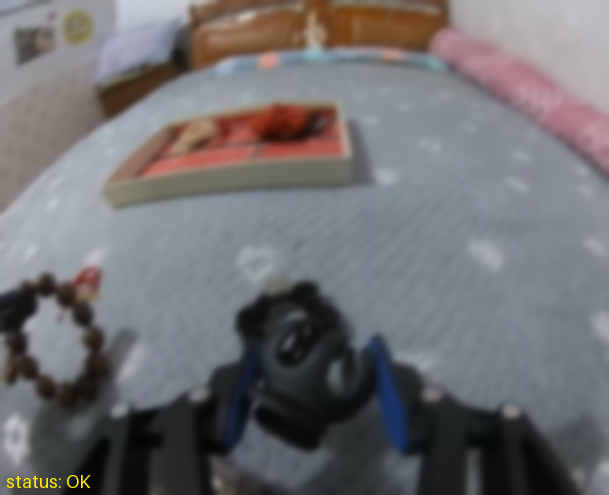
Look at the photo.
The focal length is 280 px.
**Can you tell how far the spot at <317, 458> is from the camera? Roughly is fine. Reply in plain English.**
The scene depth at the spot at <317, 458> is 11cm.

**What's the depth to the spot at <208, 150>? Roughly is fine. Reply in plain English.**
The distance between the lens and the spot at <208, 150> is 40cm.

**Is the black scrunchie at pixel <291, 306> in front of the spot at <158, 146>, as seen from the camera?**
yes

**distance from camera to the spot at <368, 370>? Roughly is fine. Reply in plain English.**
From the viewpoint of this photo, the spot at <368, 370> is 9cm away.

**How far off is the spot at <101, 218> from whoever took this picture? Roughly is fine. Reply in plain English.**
Relative to the camera, the spot at <101, 218> sits at a depth of 31cm.

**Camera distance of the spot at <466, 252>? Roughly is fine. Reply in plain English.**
The estimated depth of the spot at <466, 252> from the camera is 21cm.

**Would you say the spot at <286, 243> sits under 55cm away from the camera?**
yes

